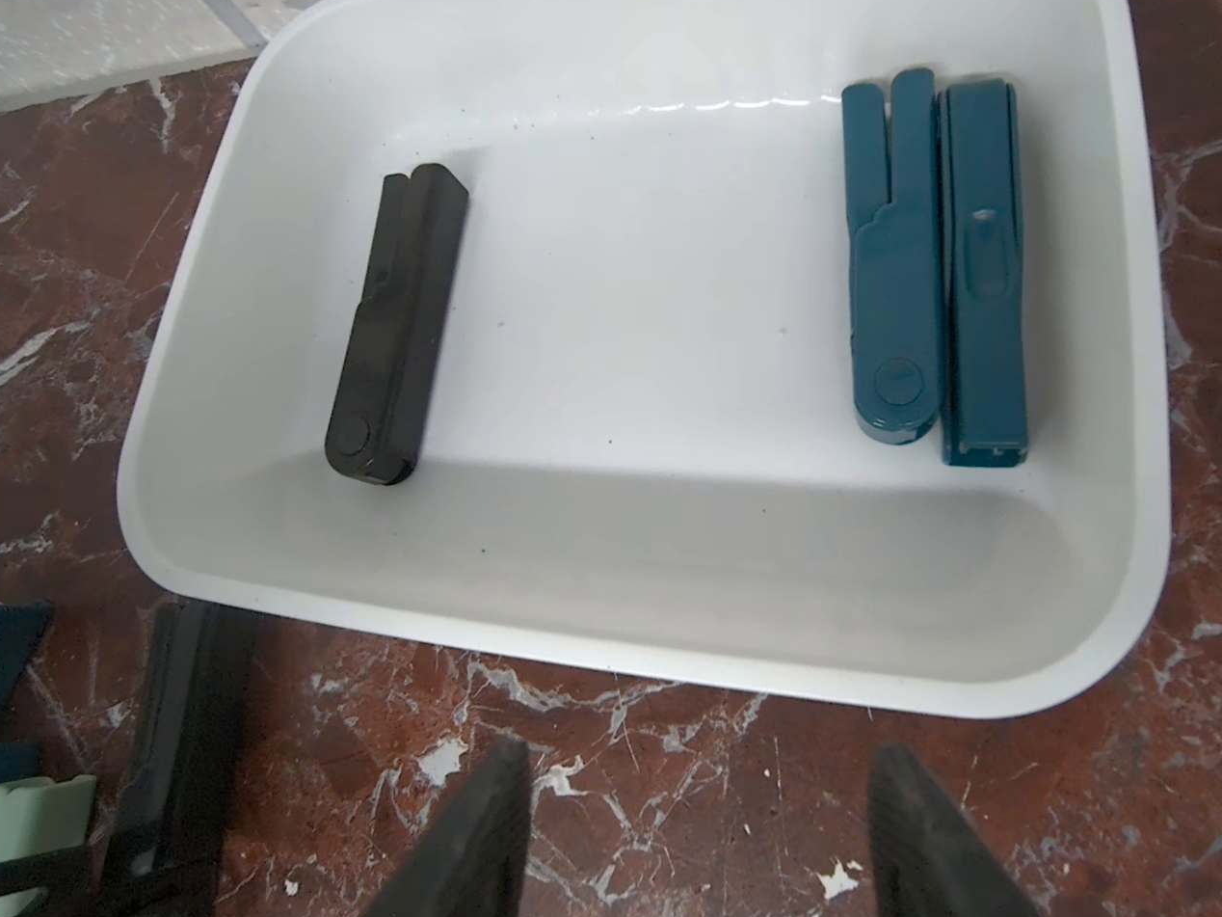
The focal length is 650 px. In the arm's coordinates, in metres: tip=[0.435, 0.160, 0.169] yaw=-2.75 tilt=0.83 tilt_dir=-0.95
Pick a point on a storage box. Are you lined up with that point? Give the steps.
Storage box: pixel (1136, 267)
Spot straight below the gripper: (796, 696)
Offset right in the image ≈ 0.107 m
Offset up in the image ≈ 0.109 m
Image right, in the arm's axes = (cos(yaw), sin(yaw)) = (cos(-2.75), sin(-2.75)) = (-0.924, -0.382)
Image up, in the arm's axes = (-sin(yaw), cos(yaw)) = (0.382, -0.924)
Move = offset right × image right + offset up × image up = 0.107 × (-0.924, -0.382) + 0.109 × (0.382, -0.924) = (-0.057, -0.142) m
Target = tip + move = (0.435, 0.160) + (-0.057, -0.142) = (0.378, 0.018) m
Distance to move = √((-0.057)² + (-0.142)²) = 0.153 m
Lined up (within 0.02 m)? 0.153 ≥ 0.02, so no
